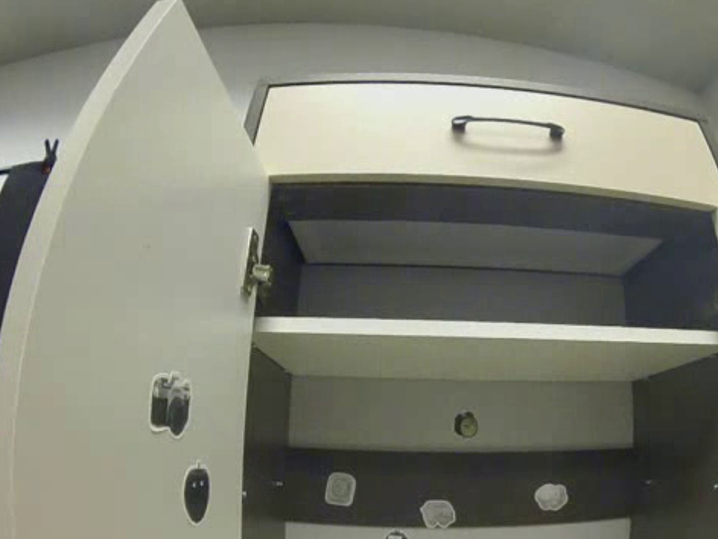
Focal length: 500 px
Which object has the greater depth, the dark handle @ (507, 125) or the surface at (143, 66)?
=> I think the dark handle @ (507, 125).
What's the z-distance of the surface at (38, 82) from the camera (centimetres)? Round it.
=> Close to 185 cm.
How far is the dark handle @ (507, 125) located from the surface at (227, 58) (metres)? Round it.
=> ~1.74 m
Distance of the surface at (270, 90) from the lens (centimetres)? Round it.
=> That's 54 cm.
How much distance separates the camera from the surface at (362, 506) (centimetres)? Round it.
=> Around 58 cm.
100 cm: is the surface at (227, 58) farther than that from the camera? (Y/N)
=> Y
